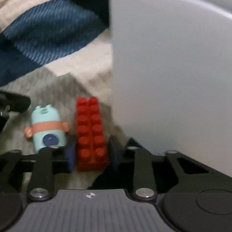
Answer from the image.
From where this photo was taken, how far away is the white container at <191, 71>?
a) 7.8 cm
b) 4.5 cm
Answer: a
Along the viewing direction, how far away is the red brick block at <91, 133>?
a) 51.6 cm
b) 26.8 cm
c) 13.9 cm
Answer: c
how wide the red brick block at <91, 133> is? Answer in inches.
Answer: 0.8 in.
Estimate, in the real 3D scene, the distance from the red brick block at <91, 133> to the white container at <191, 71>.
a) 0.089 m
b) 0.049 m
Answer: a
